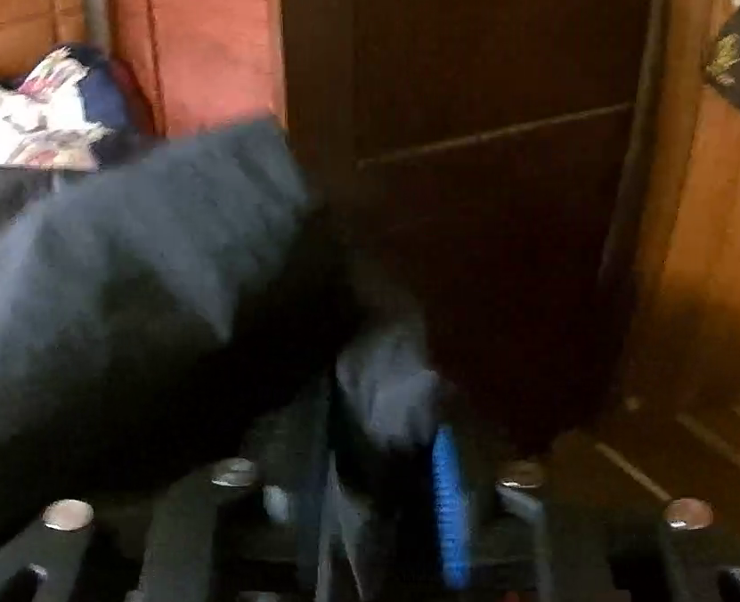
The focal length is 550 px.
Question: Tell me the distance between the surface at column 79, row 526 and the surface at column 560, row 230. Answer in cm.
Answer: Around 79.0 cm.

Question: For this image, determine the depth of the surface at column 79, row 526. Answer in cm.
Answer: Around 6.8 cm.

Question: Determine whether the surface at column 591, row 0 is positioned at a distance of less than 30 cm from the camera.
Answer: No.

